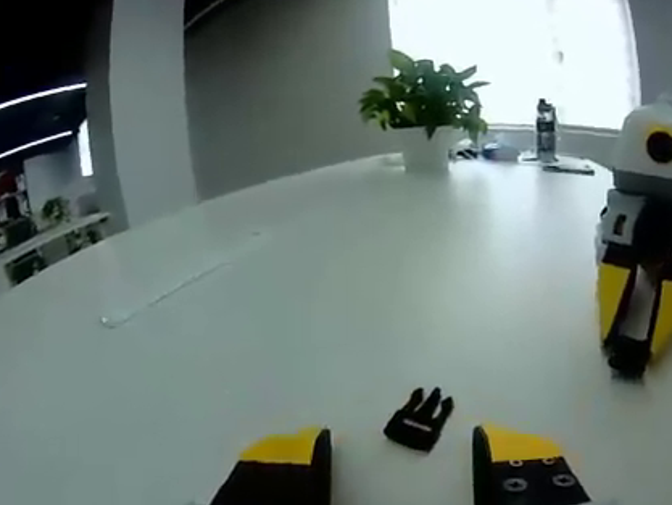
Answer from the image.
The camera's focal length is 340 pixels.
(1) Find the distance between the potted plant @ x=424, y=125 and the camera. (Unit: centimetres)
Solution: 86.7
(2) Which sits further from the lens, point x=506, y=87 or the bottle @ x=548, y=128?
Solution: point x=506, y=87
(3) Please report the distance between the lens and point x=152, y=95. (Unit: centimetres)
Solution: 247.7
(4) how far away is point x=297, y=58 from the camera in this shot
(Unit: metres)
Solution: 2.611
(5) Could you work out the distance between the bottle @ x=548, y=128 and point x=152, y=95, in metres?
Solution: 2.967
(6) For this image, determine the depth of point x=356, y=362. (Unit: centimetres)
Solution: 18.1
